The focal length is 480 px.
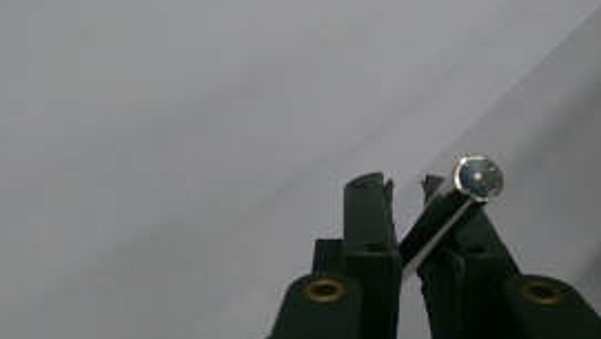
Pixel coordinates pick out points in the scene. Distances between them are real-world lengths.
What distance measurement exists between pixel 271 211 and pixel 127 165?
0.064 metres

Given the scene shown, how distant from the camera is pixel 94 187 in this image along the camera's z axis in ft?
0.659

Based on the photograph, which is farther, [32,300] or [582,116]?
[582,116]

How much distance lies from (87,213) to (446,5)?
201 mm

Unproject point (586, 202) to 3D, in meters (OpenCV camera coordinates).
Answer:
(0.122, 0.014, 0.192)

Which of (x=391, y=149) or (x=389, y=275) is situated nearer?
(x=389, y=275)

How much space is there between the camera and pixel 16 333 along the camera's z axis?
17.1 cm

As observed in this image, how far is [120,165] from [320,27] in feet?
0.382

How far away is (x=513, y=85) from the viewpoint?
22.4 cm

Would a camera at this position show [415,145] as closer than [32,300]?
No

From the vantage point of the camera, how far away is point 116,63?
0.237m

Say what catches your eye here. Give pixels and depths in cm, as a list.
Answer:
- metal standoff (477, 180): 7.3 cm

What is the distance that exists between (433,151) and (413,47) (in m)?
0.063

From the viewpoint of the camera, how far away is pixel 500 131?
21.0 centimetres

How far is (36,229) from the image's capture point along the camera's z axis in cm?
19.2

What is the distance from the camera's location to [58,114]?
0.221m

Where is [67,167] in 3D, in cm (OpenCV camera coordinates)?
(-9.3, -0.1, 20.6)

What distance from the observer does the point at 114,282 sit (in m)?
0.179
